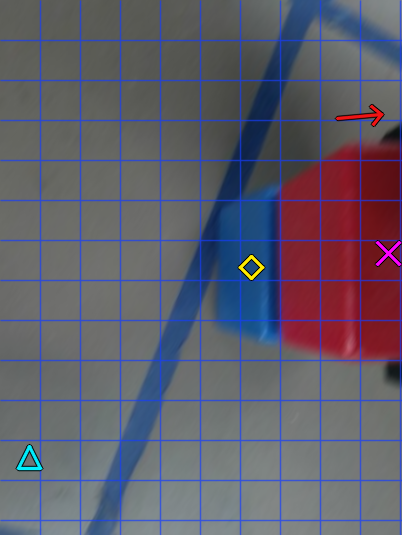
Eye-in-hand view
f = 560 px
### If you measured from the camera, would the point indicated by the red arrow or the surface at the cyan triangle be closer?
The surface at the cyan triangle

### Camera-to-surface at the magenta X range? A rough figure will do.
5 inches

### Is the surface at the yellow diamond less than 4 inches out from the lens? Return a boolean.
False

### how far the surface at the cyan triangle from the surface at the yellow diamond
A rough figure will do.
4 inches

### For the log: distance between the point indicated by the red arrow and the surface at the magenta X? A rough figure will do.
5 inches

